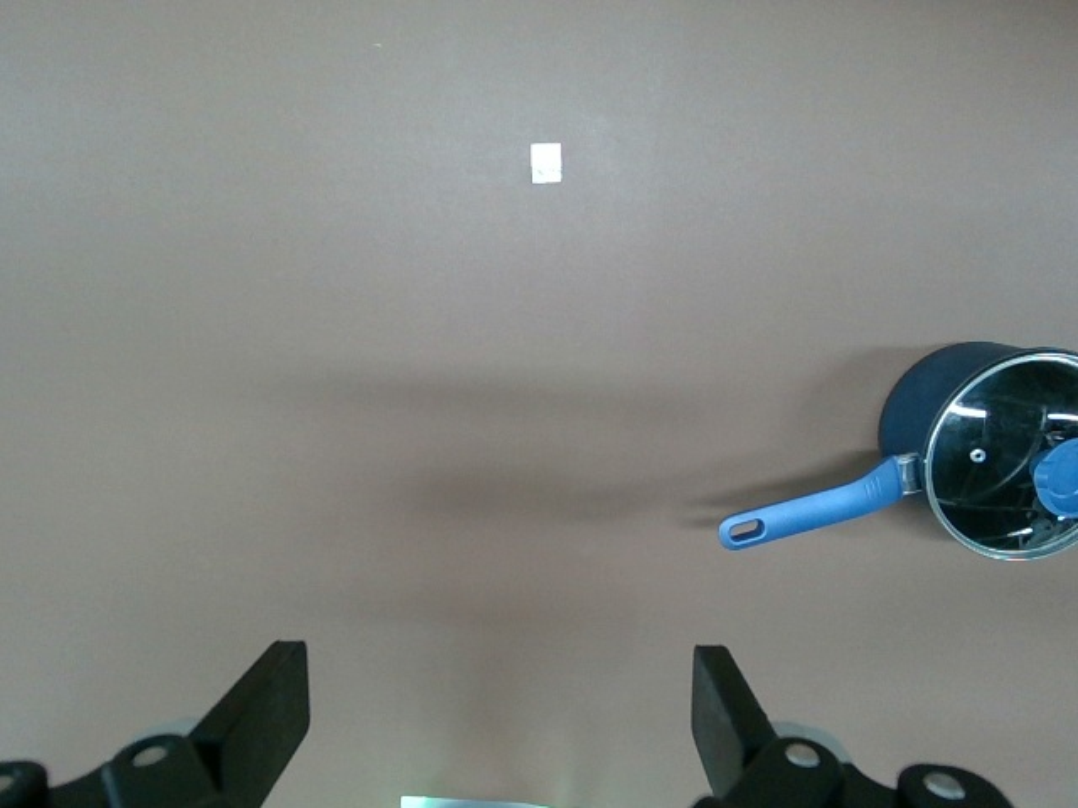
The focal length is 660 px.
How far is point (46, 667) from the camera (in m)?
0.64
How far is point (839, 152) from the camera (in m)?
0.54
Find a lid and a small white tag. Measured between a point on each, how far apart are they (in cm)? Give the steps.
Lid: pixel (1001, 462), depth ≈ 54.4 cm
Small white tag: pixel (544, 152), depth ≈ 53.4 cm
Gap in the image plane ≈ 46.1 cm
Depth gap = 54.4 - 53.4 = 1.0 cm
Distance = √(gap in the image plane² + depth gap²) = √(46.1² + 1.0²) = 46.1 cm
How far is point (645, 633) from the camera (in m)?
0.64
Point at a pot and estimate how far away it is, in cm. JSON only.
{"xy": [979, 421], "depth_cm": 54.0}
